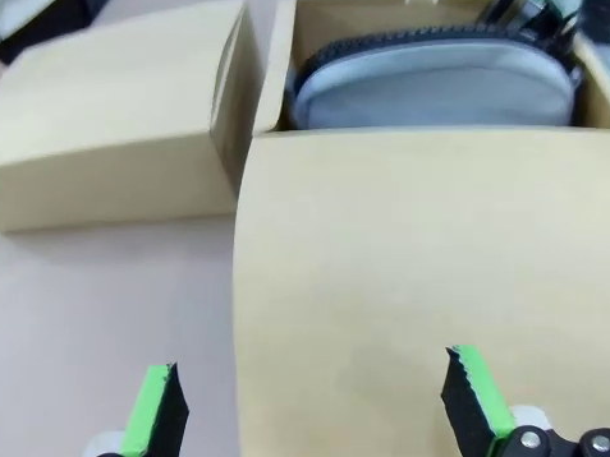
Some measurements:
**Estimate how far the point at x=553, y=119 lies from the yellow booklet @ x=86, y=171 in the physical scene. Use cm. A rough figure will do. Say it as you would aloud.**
No yellow booklet in view.

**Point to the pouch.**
x=435, y=78

